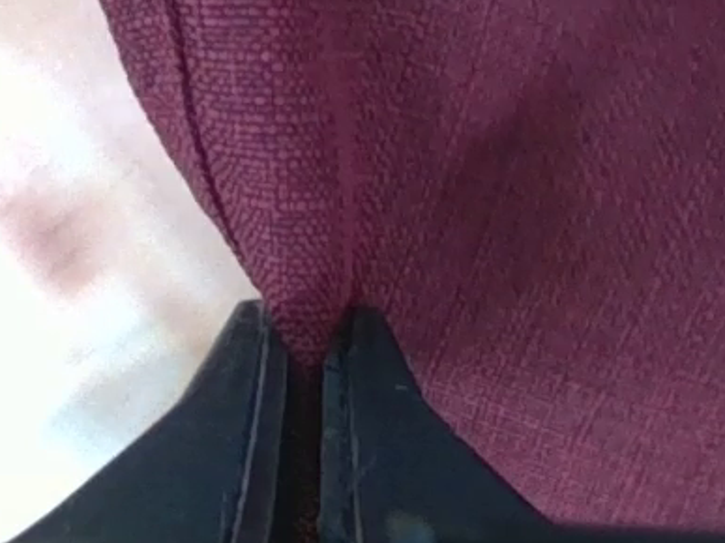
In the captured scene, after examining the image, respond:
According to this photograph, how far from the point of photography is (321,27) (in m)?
0.127

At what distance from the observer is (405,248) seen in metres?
0.145

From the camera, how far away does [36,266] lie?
0.165m

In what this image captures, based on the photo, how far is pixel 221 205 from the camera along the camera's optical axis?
0.436 ft

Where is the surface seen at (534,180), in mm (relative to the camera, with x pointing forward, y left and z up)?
(139, -19, 11)

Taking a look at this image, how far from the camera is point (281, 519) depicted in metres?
0.097

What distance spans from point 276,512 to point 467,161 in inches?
2.28

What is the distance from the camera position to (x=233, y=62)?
12.4 cm

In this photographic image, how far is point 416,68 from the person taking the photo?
13.3 centimetres

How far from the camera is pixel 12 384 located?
7.00 inches

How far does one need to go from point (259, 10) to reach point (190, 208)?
3.8 cm

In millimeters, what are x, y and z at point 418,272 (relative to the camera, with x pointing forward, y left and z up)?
(147, -7, 0)

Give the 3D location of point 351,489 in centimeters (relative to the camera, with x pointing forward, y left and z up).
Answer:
(8.9, 0.1, -1.6)

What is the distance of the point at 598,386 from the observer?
152 millimetres

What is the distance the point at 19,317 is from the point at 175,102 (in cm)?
5.6

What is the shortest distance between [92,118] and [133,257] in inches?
0.80
